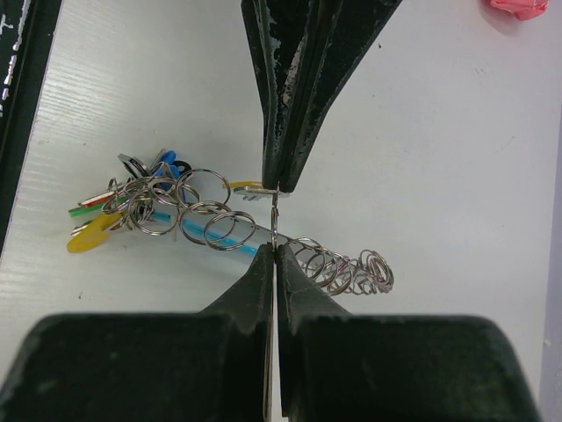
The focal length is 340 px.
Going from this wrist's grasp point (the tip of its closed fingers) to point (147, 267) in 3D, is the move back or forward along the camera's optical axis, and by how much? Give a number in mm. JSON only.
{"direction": "forward", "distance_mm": 86}

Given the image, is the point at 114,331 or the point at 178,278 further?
the point at 178,278

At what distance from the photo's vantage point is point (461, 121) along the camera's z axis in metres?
0.427

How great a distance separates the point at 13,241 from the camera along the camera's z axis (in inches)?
7.78

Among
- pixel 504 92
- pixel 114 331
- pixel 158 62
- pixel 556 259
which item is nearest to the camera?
pixel 114 331

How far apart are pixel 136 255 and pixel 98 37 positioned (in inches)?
5.69

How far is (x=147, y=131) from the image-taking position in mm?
236

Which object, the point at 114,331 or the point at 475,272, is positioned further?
the point at 475,272

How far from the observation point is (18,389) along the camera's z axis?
0.098ft

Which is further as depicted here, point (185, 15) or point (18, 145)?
point (185, 15)

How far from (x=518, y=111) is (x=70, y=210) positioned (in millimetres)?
583

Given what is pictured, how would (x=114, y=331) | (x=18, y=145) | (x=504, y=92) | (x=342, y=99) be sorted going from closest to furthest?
(x=114, y=331) < (x=18, y=145) < (x=342, y=99) < (x=504, y=92)

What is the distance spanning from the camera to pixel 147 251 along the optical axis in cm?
23.5

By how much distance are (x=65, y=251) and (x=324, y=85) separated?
0.633 feet

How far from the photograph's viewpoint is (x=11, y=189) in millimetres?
197

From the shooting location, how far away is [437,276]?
40.1cm

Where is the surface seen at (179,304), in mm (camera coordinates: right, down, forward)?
(-73, 67, 246)

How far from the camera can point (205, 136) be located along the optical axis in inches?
10.11

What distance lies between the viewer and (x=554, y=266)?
0.553 m

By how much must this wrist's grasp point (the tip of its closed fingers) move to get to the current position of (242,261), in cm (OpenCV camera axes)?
(-2.8, 2.2, 12.3)

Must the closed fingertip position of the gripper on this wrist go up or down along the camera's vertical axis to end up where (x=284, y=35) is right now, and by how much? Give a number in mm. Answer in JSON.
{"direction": "up", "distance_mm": 64}

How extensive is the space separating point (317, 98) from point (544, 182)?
60.2cm

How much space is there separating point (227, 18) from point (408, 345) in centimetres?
29.1

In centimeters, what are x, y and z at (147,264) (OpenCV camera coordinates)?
(-9.2, 3.6, 23.5)

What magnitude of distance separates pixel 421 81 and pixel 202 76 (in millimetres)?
259

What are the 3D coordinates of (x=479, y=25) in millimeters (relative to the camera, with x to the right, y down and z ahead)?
(262, -246, 449)

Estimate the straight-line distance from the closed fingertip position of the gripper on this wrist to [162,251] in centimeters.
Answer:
12.3
